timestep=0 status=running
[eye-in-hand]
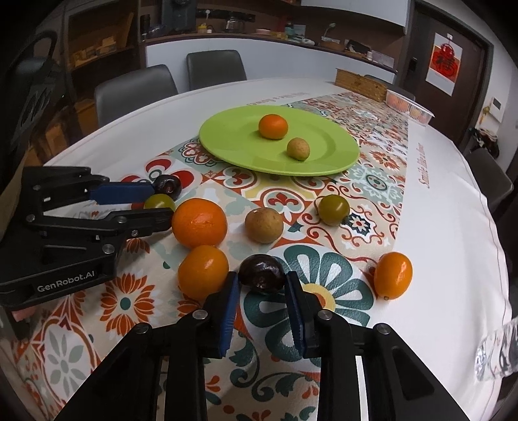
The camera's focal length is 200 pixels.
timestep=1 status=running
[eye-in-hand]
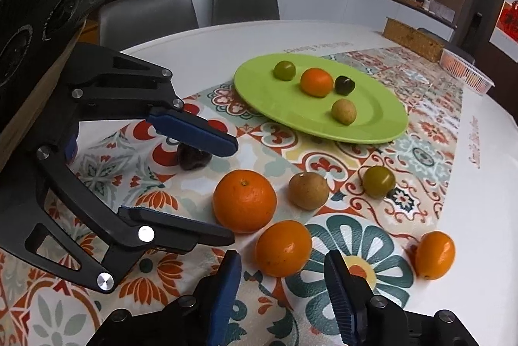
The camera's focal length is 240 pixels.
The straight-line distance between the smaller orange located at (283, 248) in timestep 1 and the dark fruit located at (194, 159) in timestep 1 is 98 mm.
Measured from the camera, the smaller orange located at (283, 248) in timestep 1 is 124 mm away.
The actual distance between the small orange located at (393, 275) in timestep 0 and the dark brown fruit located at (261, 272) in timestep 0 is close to 94 mm.
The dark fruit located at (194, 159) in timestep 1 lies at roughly 171 mm from the camera.
